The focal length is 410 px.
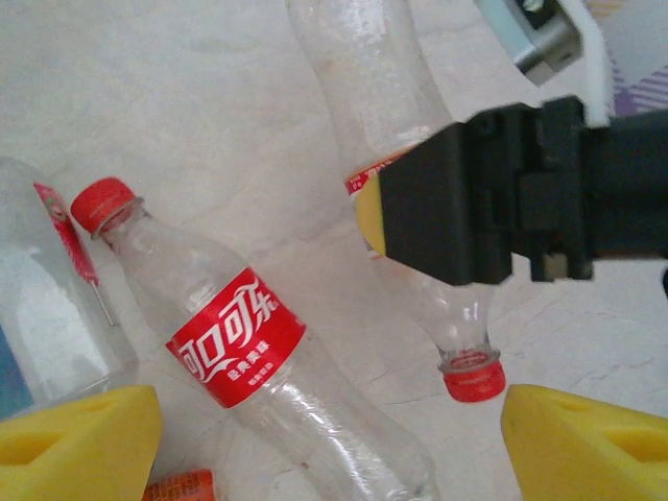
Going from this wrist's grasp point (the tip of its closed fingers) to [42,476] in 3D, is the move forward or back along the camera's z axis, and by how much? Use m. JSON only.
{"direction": "back", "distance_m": 0.035}

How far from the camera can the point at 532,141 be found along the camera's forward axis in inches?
5.61

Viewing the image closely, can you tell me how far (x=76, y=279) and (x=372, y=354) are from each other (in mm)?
182

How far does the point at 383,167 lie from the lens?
0.170m

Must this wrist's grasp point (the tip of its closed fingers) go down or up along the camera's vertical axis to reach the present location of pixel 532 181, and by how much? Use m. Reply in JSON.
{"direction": "up", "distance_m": 0.059}

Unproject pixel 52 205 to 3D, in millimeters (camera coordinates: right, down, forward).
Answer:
(-129, -22, 190)

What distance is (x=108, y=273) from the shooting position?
23.4 centimetres

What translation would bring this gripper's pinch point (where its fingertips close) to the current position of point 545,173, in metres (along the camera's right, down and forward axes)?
(0.071, -0.061, 0.041)

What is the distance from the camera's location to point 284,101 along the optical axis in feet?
0.991

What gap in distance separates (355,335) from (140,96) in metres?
0.212

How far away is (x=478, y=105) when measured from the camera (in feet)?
1.228

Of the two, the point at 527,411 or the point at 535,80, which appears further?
the point at 535,80

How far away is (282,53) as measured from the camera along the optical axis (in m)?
0.311

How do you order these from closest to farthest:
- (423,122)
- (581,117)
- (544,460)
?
1. (544,460)
2. (581,117)
3. (423,122)

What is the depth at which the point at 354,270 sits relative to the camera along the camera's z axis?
0.290m

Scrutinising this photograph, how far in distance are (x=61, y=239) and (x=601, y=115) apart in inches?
8.95

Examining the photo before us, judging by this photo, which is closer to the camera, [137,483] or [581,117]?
[137,483]

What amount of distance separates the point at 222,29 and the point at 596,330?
398mm

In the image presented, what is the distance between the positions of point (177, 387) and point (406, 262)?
0.501ft

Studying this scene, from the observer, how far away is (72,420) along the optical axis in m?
0.073

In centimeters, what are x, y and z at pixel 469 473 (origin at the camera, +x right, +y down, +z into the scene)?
(9.9, 15.5, 28.5)

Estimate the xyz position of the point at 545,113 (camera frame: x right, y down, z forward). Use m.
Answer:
(0.070, -0.045, 0.131)

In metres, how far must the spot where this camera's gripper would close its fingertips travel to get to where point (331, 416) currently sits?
0.124

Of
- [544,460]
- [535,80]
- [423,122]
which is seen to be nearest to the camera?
[544,460]

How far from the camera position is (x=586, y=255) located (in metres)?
0.134

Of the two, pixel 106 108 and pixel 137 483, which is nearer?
pixel 137 483

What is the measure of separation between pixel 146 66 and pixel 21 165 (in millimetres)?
117
